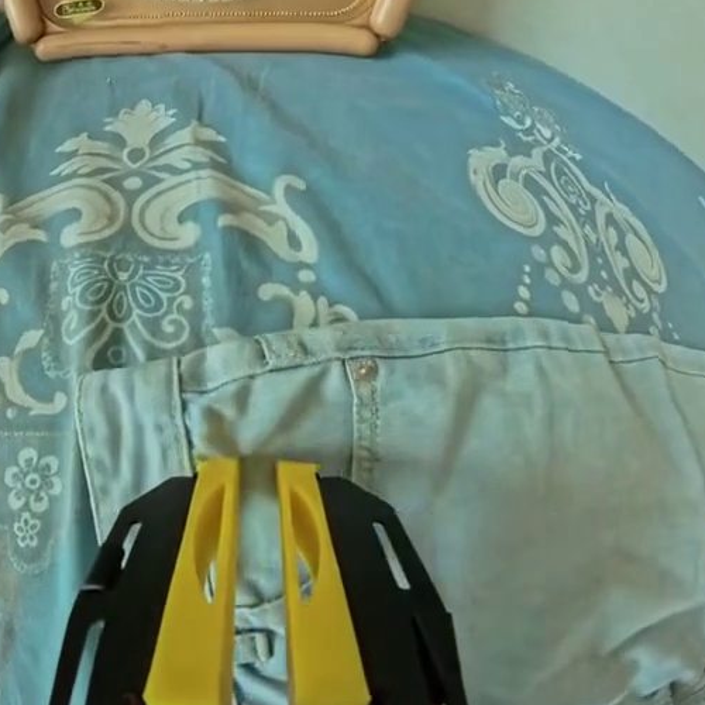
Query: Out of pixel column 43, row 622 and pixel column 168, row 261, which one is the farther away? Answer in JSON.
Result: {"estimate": "pixel column 168, row 261"}
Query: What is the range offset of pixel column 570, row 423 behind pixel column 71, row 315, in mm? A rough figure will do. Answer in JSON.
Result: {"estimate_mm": 77}
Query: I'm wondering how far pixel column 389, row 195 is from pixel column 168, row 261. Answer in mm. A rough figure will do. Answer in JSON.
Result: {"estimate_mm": 196}
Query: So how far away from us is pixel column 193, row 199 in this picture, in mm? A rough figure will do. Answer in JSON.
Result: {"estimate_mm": 304}
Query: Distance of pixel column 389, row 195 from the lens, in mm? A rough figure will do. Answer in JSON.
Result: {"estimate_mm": 355}
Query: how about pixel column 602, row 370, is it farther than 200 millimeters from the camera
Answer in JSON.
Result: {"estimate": true}
